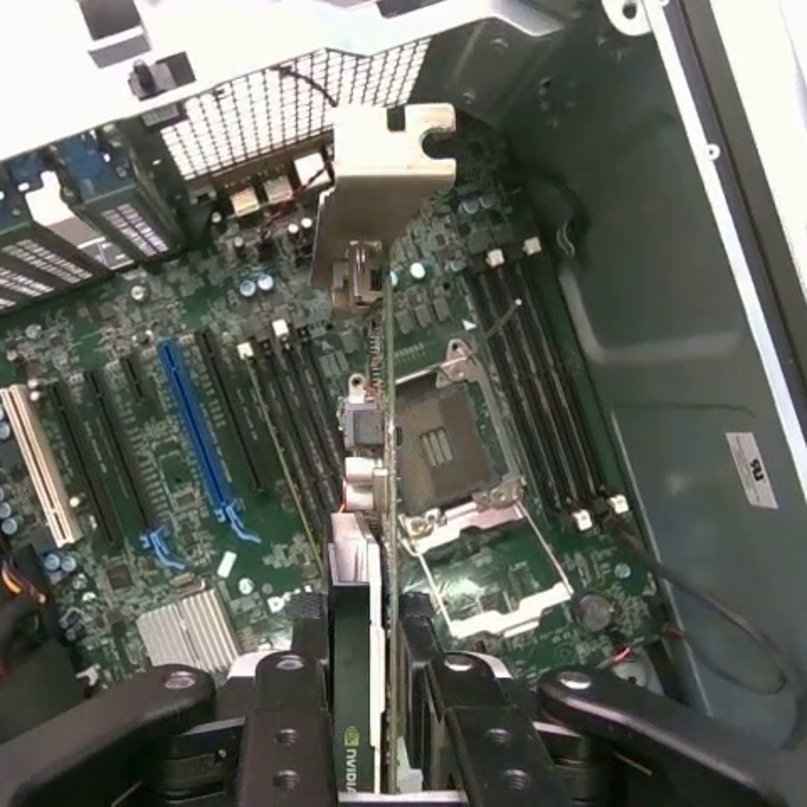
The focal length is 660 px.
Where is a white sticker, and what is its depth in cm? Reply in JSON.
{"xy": [750, 469], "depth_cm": 25.1}
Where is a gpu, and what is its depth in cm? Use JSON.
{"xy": [355, 664], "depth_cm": 13.4}
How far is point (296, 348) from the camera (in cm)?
34.7
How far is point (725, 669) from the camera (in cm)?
31.8
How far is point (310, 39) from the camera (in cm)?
19.9
